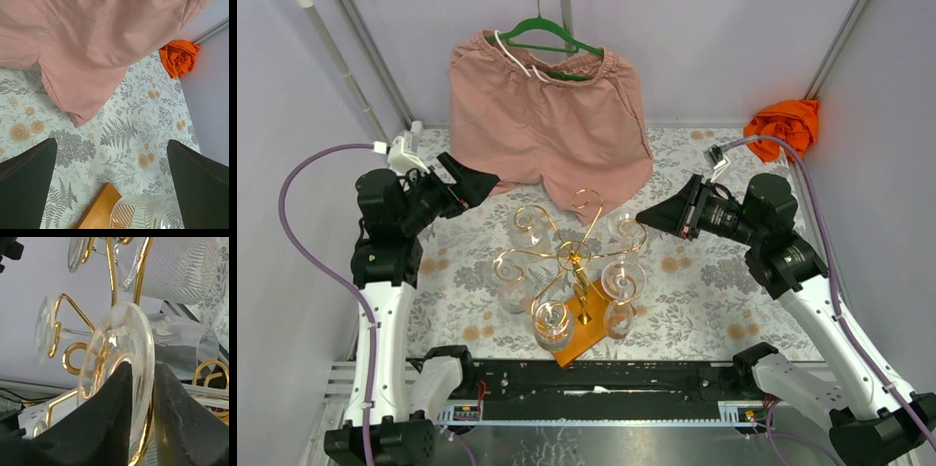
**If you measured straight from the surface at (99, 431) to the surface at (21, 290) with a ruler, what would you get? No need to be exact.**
77cm.

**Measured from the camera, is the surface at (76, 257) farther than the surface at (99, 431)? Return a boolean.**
True

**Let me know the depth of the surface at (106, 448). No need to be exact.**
7cm.

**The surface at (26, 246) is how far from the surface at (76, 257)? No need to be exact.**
48cm.

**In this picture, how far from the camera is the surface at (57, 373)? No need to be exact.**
93cm.

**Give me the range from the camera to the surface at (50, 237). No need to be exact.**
77cm.

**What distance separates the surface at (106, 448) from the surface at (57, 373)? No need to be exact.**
87cm.

